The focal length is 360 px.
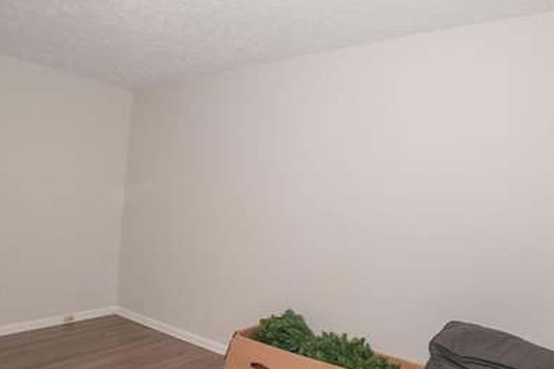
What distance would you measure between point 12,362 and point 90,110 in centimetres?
233

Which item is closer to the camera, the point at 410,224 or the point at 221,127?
the point at 410,224

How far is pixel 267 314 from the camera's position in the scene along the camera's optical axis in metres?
2.82

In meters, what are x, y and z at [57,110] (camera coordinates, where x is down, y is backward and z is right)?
(-0.71, -3.62, -2.08)

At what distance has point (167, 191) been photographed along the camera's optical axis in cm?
368

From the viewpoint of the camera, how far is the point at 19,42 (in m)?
2.95

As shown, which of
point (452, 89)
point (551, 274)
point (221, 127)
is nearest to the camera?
point (551, 274)

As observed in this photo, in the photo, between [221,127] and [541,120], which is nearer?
[541,120]

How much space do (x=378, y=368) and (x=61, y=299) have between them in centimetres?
318

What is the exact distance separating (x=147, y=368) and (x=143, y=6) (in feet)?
8.24

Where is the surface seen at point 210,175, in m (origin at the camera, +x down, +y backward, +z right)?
(-0.08, -3.33, -0.60)

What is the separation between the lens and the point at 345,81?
255 cm

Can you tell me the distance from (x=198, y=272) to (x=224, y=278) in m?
0.32

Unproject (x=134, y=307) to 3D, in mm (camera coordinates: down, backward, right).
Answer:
(1296, -3882, -1484)

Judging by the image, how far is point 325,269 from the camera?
2.54 metres

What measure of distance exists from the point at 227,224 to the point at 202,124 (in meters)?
0.99

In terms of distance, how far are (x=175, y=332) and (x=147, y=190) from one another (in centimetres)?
147

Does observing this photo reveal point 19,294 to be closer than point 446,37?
No

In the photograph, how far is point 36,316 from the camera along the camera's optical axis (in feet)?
11.6

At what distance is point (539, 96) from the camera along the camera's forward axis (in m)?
1.83

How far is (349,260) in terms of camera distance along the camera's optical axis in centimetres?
243

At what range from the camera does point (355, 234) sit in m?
2.41

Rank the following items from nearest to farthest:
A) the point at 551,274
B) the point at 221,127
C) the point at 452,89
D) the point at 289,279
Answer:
the point at 551,274 → the point at 452,89 → the point at 289,279 → the point at 221,127
